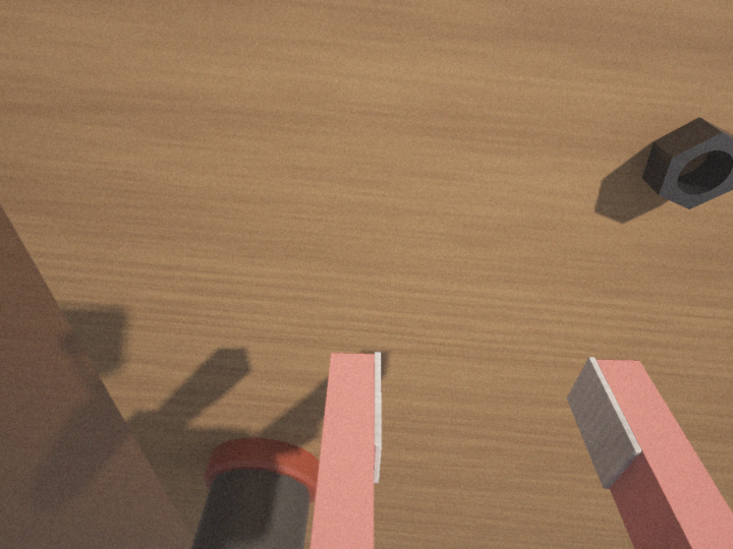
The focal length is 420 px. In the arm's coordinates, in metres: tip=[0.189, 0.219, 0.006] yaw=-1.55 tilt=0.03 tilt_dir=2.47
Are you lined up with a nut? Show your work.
Nut: pixel (680, 153)
Going straight down, the gripper lands at: (452, 240)
Gap right in the picture ≈ 0.068 m
Gap up in the picture ≈ 0.050 m
Picture right, in the arm's axes = (cos(yaw), sin(yaw)) = (cos(-1.55), sin(-1.55)) = (0.021, -1.000)
Picture up, in the arm's axes = (-sin(yaw), cos(yaw)) = (1.000, 0.021)
Move = gap right × picture right + gap up × picture up = 0.068 × (0.021, -1.000) + 0.050 × (1.000, 0.021) = (0.051, -0.067) m
Target = tip + move = (0.189, 0.219) + (0.051, -0.067) = (0.240, 0.152) m
Distance to move = √(0.051² + (-0.067)²) = 0.084 m
Lined up (within 0.02 m)? 0.084 ≥ 0.02, so no
